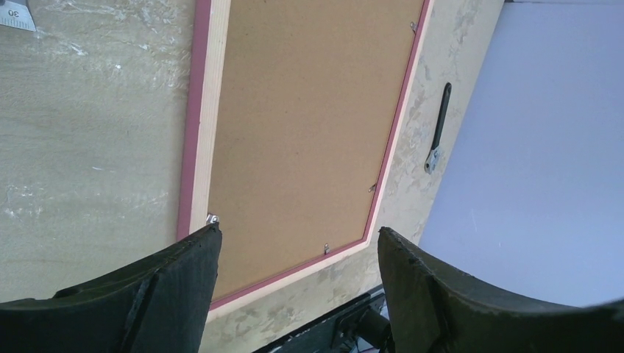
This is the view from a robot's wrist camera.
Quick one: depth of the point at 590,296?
66.8 cm.

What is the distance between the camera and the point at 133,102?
21.4 cm.

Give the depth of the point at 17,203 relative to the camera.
18.5 cm.

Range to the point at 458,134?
77.6 cm.

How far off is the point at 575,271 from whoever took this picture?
68.4 cm.

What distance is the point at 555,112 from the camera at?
71.5 cm.

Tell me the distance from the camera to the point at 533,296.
73.0 cm.

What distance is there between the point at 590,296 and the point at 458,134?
44.4 cm.

